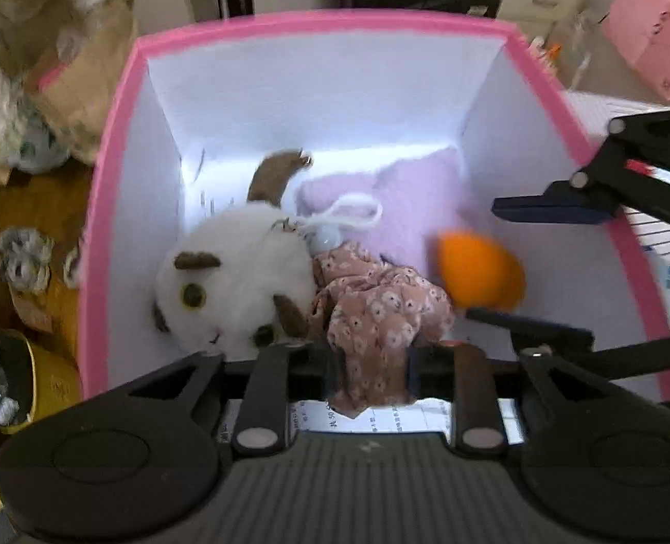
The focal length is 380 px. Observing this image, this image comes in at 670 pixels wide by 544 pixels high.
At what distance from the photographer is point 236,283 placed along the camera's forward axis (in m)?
0.146

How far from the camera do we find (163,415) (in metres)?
0.066

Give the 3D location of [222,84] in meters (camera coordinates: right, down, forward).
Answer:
(-0.063, -0.099, 0.183)

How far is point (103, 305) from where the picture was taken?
0.111m

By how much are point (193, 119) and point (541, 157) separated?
19.5 centimetres

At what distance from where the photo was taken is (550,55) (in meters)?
0.917

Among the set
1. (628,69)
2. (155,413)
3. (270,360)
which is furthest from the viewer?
(628,69)

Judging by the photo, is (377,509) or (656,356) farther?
(656,356)

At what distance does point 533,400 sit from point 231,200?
20.7 centimetres

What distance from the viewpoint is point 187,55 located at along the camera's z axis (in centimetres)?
16.0

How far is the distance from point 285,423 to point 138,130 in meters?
0.149

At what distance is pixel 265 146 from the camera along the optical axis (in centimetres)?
23.6

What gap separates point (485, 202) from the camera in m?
0.235

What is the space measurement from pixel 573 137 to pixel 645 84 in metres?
1.002

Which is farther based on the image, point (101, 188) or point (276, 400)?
point (101, 188)

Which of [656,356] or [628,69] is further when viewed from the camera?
[628,69]

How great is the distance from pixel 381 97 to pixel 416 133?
44 mm

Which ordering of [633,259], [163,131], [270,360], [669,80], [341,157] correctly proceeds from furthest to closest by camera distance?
1. [669,80]
2. [341,157]
3. [163,131]
4. [633,259]
5. [270,360]

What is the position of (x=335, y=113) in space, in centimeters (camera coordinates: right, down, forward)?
(-0.1, -9.5, 21.9)

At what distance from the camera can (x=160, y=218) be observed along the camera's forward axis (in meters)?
0.180

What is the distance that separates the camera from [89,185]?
980mm

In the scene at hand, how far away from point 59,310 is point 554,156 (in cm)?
111.8

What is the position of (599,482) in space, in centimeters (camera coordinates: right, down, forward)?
(3.8, 3.3, 4.0)
